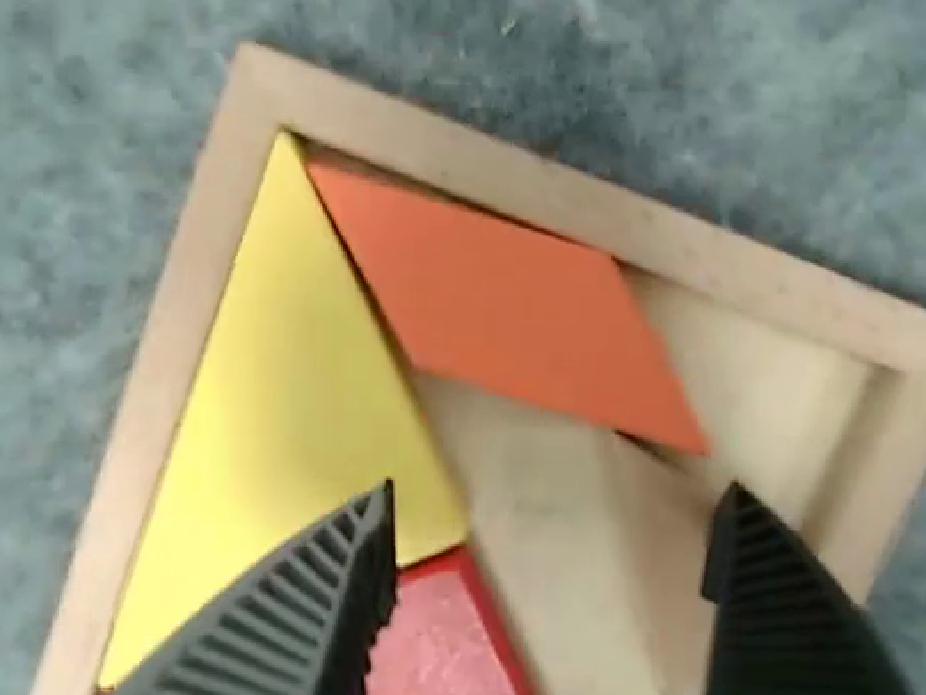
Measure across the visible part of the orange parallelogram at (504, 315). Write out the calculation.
True size: about 2.6 cm
Edges: (480, 387), (534, 229)
Size in pixels = sqrt((534 - 480)^2 + (387 - 229)^2) = 167 px
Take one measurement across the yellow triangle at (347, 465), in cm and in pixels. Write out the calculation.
True size: about 4.7 cm
Edges: (186, 410), (460, 504)
Size in pixels = sqrt((460 - 186)^2 + (504 - 410)^2) = 290 px
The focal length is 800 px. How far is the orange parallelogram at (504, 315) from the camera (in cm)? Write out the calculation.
Depth = focal length * true size / size in pixels = 800 * 2.6 / 167 = 12.5 cm
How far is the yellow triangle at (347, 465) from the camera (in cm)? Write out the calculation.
Depth = focal length * true size / size in pixels = 800 * 4.7 / 290 = 13.0 cm
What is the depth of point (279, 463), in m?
0.13
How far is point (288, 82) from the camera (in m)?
0.12
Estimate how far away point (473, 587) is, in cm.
13.3
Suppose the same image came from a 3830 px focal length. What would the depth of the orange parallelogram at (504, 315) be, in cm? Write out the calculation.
Depth = focal length * true size / size in pixels = 3830 * 2.6 / 167 = 59.6 cm
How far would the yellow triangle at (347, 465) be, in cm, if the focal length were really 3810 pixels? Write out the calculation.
Depth = focal length * true size / size in pixels = 3810 * 4.7 / 290 = 61.7 cm
